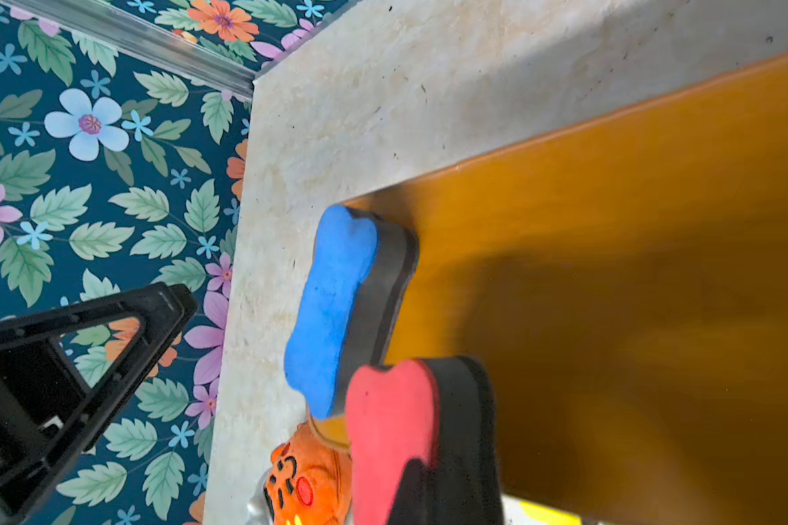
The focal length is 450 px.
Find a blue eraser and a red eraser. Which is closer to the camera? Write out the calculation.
Blue eraser: at (363, 251), depth ≈ 15.8 cm
Red eraser: at (390, 396), depth ≈ 9.9 cm
Compare the depths: 9.9 < 15.8
Closer: red eraser
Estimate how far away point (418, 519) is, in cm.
7.4
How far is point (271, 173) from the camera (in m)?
0.593
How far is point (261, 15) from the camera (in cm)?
60.8
